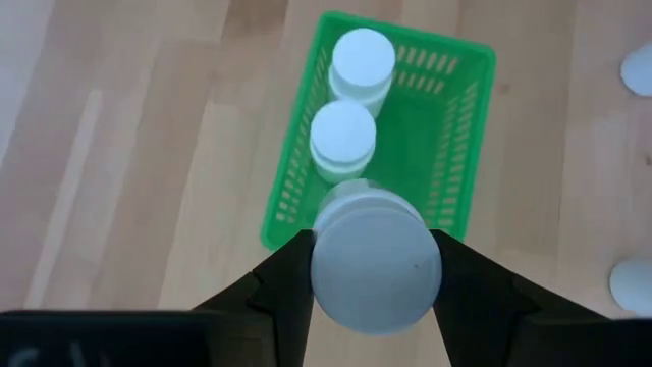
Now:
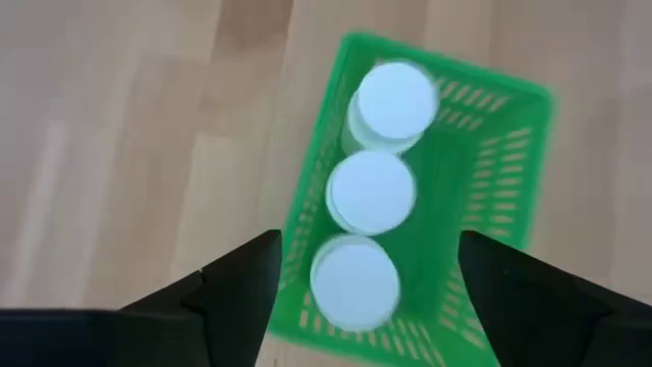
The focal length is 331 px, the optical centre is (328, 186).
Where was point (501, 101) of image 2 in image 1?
[454, 62]
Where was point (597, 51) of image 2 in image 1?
[551, 29]
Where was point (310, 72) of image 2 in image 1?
[302, 51]
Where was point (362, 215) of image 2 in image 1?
[334, 145]
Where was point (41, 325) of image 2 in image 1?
on the gripper
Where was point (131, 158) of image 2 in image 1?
[154, 123]
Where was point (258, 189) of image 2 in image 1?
[258, 146]
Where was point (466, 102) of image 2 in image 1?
[427, 66]
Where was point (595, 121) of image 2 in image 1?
[550, 88]
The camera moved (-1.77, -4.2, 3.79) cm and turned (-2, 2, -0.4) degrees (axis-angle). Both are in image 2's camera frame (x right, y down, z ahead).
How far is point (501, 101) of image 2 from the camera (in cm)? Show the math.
Same point in image 1: (454, 62)
Lens distortion: small
Corrected for the turn = (454, 62) rotated by (2, -2, 0.4) degrees = (443, 51)
Parallax in x = 443 - 501 = -58 px
Pixels from centre = 443 - 328 = 115 px
Depth = (focal length · move right - pixels from centre · move ahead) / parallax = (331 · (-1.77) - 115 · 3.79) / (-58) = (-585.87 - 435.85) / (-58) = -1021.72 / (-58) = 17.6 cm
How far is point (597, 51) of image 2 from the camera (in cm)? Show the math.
Same point in image 1: (551, 29)
Lens distortion: small
Corrected for the turn = (551, 29) rotated by (2, -2, 0.4) degrees = (539, 20)
Parallax in x = 539 - 597 = -58 px
Pixels from centre = 539 - 328 = 211 px
Depth = (focal length · move right - pixels from centre · move ahead) / parallax = (331 · (-1.77) - 211 · 3.79) / (-58) = (-585.87 - 799.69) / (-58) = -1385.56 / (-58) = 23.9 cm
